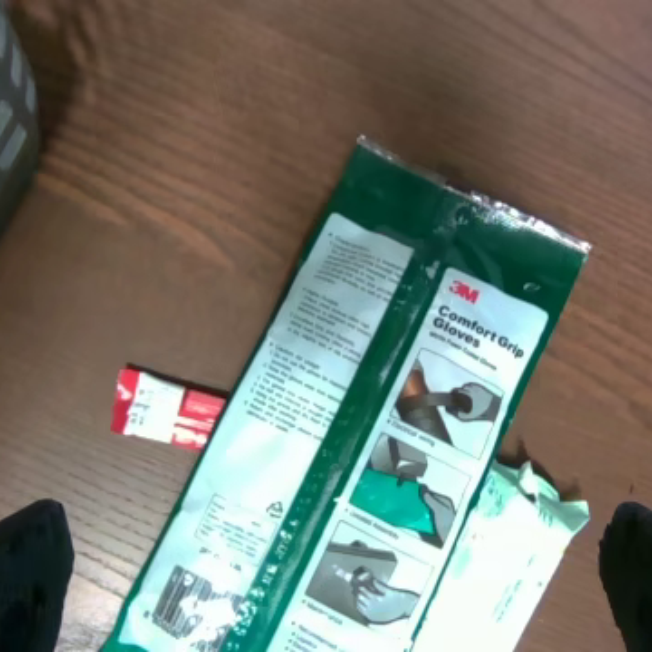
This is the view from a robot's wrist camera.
true length of the small red packet located at (165, 410) ... 0.052 meters
the small red packet located at (165, 410) width across ... 0.031 meters
depth reading for the green glove package located at (297, 564) ... 0.283 meters
